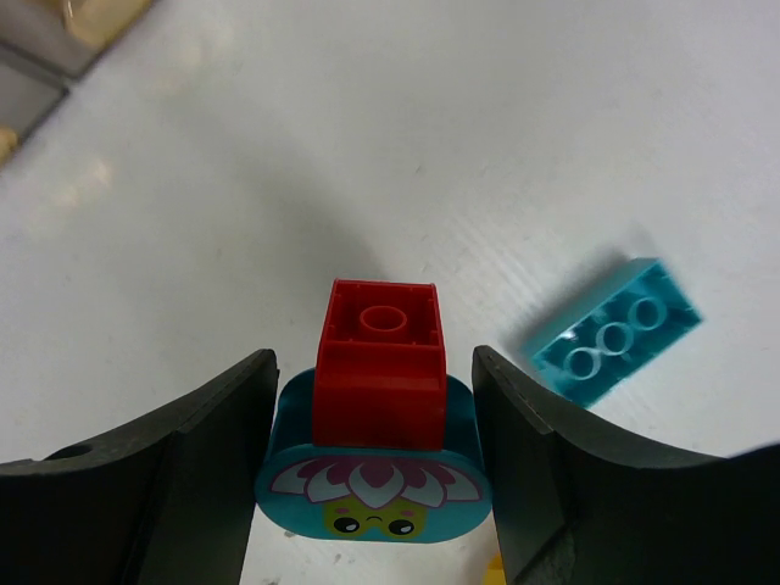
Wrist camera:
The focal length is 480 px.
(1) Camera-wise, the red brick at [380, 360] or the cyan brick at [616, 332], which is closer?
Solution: That's the red brick.
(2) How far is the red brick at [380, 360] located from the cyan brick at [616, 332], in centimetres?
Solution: Looks like 12.0 centimetres.
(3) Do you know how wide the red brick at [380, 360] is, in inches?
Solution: That'd be about 1.2 inches.
